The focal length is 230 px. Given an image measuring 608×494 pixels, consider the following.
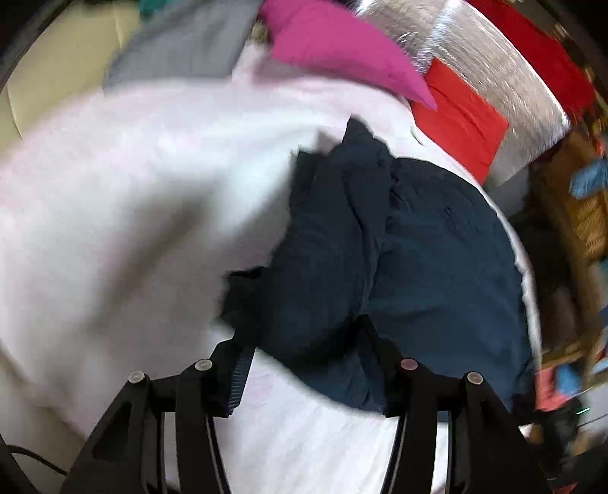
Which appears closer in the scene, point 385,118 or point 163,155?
point 163,155

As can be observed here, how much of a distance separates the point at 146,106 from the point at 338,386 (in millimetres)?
416

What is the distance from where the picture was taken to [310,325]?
0.113 meters

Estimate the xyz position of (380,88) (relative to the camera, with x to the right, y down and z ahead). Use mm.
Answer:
(170, -382, 391)

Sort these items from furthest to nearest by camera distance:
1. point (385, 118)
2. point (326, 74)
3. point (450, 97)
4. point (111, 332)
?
point (450, 97), point (385, 118), point (326, 74), point (111, 332)

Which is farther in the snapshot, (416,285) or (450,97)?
(450,97)

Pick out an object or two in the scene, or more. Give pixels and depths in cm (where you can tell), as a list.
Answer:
- red pillow (460, 118): 56.0 cm
- dark navy garment (437, 266): 17.6 cm
- pink pillow (342, 49)
- wicker basket (570, 213)
- white sheet (114, 228): 15.4 cm

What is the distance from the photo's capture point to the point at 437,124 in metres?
0.564

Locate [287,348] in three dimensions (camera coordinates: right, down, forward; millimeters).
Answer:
(-8, 42, 107)

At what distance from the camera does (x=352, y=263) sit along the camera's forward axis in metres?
0.139

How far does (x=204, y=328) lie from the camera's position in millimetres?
155

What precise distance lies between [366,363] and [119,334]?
167 mm

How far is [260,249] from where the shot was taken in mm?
197

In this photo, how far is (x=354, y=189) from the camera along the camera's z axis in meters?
0.175

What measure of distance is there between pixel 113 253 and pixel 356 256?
190 mm

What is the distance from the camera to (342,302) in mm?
125

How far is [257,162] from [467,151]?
0.751 m

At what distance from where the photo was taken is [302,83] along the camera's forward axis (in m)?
0.370
